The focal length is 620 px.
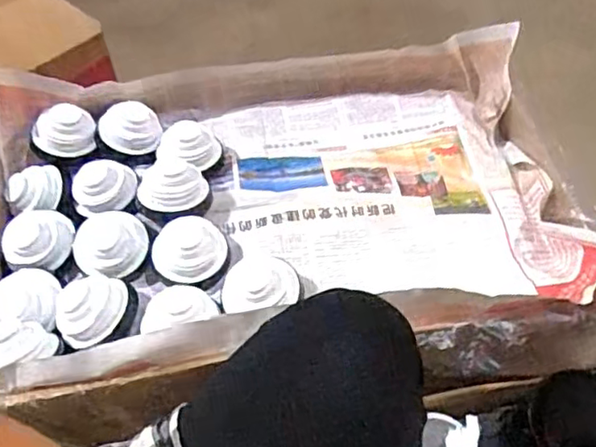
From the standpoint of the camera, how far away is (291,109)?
869 millimetres

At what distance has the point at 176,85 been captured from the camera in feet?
2.779

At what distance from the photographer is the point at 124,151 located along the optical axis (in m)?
0.802

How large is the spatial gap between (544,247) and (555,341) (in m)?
0.174

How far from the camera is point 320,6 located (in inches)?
63.91

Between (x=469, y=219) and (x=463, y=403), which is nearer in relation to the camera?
(x=463, y=403)

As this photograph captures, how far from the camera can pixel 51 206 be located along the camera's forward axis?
751 mm

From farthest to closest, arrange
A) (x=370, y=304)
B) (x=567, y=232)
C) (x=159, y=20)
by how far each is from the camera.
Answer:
(x=159, y=20) > (x=567, y=232) > (x=370, y=304)

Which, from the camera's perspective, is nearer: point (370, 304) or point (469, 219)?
point (370, 304)

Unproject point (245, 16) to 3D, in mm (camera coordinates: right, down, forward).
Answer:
(-139, -547, 1653)

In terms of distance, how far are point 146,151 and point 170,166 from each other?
2.67 inches

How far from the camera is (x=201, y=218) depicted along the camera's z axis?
722mm

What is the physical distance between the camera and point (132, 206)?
770 millimetres

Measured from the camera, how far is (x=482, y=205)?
769mm

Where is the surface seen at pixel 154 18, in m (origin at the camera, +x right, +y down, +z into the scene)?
(-0.384, -0.549, 1.681)

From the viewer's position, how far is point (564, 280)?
692 millimetres

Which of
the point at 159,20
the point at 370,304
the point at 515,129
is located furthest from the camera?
the point at 159,20

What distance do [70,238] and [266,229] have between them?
0.743 feet

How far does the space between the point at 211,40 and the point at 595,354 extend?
4.650 ft

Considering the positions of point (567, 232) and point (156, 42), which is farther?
point (156, 42)

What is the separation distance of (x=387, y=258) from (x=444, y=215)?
0.099 metres

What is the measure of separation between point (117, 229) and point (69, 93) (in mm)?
221

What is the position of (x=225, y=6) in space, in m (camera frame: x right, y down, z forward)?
(-0.186, -0.563, 1.622)
